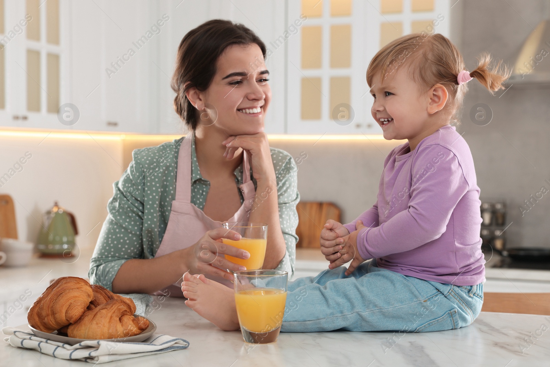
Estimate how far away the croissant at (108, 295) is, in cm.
79.4
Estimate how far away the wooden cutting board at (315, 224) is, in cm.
304.3
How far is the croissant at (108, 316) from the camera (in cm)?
73.7
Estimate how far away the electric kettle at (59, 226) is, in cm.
255.3
